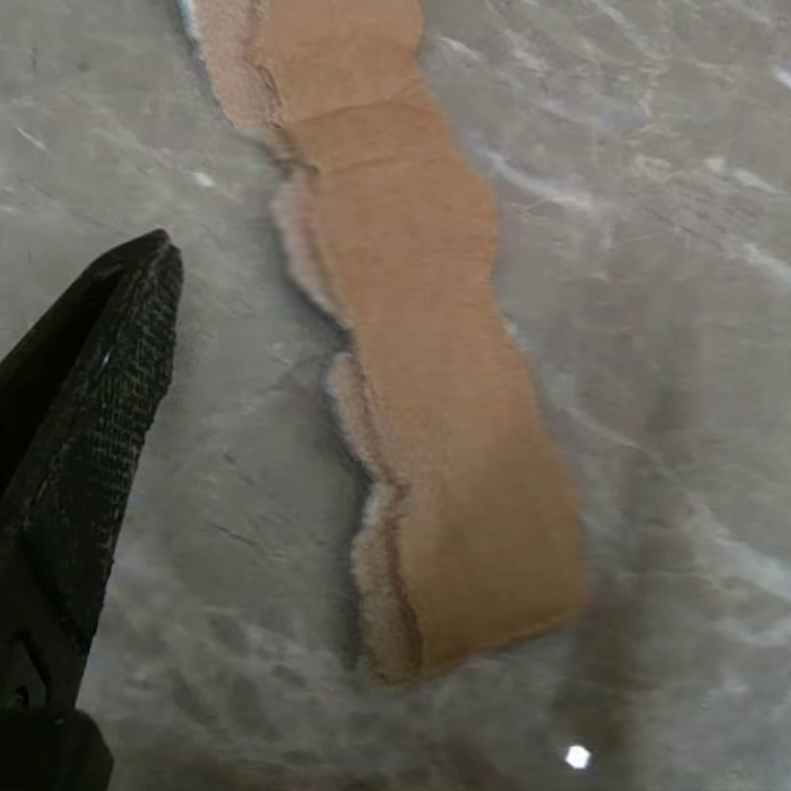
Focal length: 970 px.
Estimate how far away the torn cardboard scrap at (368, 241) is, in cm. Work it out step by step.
Real span ~ 3.1 cm
Edges: (288, 264), (495, 205)
Span in pixels = sqrt((495 - 288)**2 + (264 - 205)**2) = 215 px
Distance = focal length * real span / span in pixels = 970 * 3.1 / 215 = 14.0 cm
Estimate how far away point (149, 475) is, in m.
0.115
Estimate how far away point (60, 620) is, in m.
0.082
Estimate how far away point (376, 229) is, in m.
0.133
